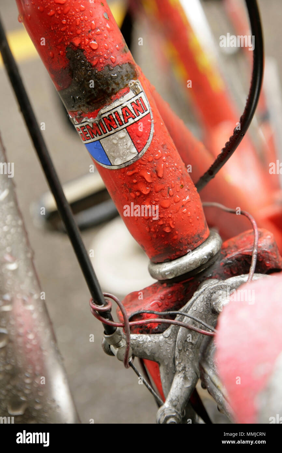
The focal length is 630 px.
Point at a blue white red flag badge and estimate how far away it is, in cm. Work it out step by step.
Pixel: (120, 130)
Edges: (95, 161), (146, 96)
Span in the image = √((146 - 95)² + (161 - 96)²) = 83 px
True span ≈ 3.8 cm
Depth = focal length · true span / span in the image = 630 · 3.8 / 83 = 28.8 cm
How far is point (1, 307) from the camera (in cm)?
31.1
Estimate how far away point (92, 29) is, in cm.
28.2
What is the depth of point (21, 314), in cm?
31.5
